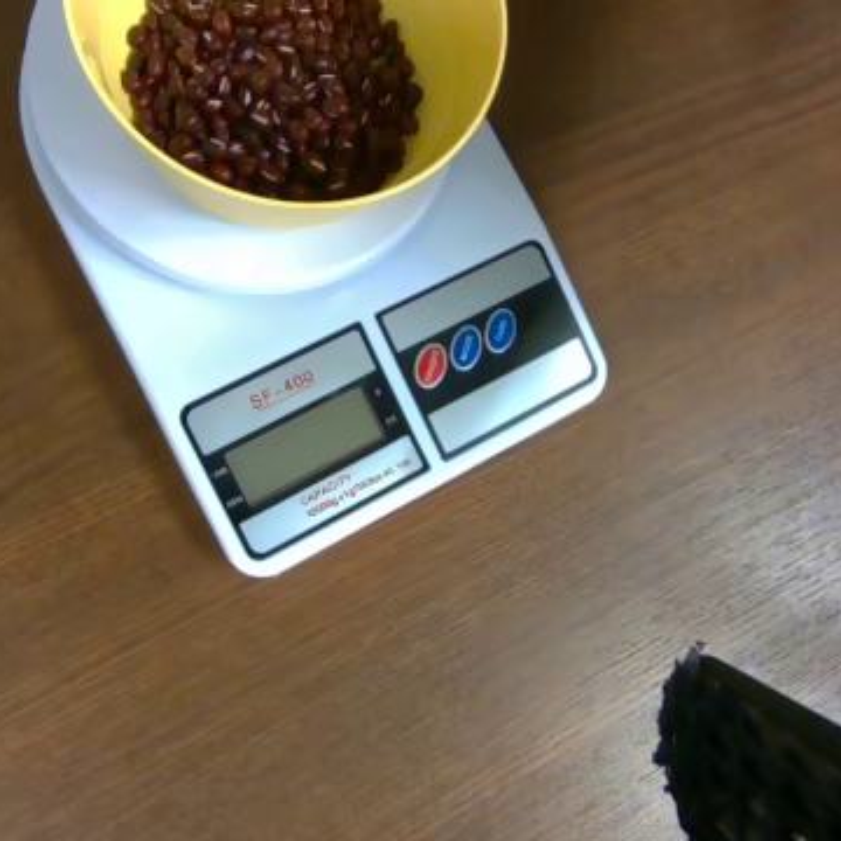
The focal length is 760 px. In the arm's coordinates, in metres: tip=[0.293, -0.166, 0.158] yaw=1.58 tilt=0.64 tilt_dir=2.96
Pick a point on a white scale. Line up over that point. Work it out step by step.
White scale: at (339, 388)
Where the gripper would land: (251, 602)
Error right in the image ≈ 0.027 m
Error up in the image ≈ 0.071 m
Image right, in the arm's axes = (cos(yaw), sin(yaw)) = (cos(1.58), sin(1.58)) = (-0.009, 1.000)
Image up, in the arm's axes = (-sin(yaw), cos(yaw)) = (-1.000, -0.009)
Move = error right · image right + error up · image up = 0.027 · (-0.009, 1.000) + 0.071 · (-1.000, -0.009) = (-0.071, 0.026) m
Goal = tip + move = (0.293, -0.166) + (-0.071, 0.026) = (0.222, -0.140) m
Length of the move = √((-0.071)² + 0.026²) = 0.076 m
Lined up before the move (within 0.02 m)? 0.076 ≥ 0.02, so no
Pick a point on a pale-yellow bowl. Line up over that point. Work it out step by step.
Pale-yellow bowl: at (470, 61)
Where the gripper would land: (251, 602)
Error right in the image ≈ 0.056 m
Error up in the image ≈ 0.159 m
Image right, in the arm's axes = (cos(yaw), sin(yaw)) = (cos(1.58), sin(1.58)) = (-0.009, 1.000)
Image up, in the arm's axes = (-sin(yaw), cos(yaw)) = (-1.000, -0.009)
Move = error right · image right + error up · image up = 0.056 · (-0.009, 1.000) + 0.159 · (-1.000, -0.009) = (-0.160, 0.055) m
Goal = tip + move = (0.293, -0.166) + (-0.160, 0.055) = (0.133, -0.111) m
Length of the move = √((-0.160)² + 0.055²) = 0.169 m
Lined up before the move (within 0.02 m)? 0.169 ≥ 0.02, so no
